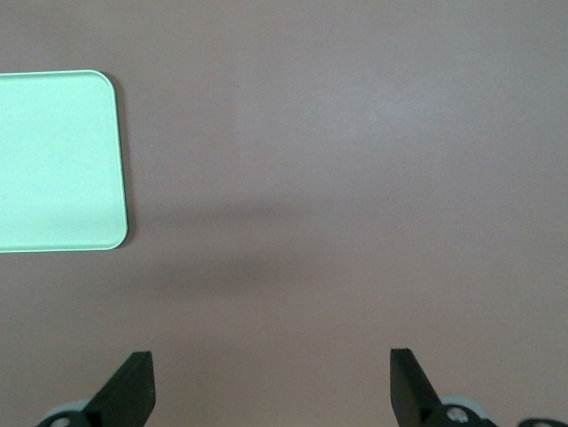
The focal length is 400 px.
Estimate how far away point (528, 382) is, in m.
0.633
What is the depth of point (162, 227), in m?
0.616
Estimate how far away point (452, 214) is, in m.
0.598
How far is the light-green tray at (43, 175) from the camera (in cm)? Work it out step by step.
Actual size ~ 26.7 cm
Opposite edges: (40, 73), (45, 250)
Apparent size = sqrt((45 - 40)**2 + (250 - 73)**2) = 177 px
Distance = focal length * actual size / apparent size = 400 * 26.7 / 177 = 60.3 cm
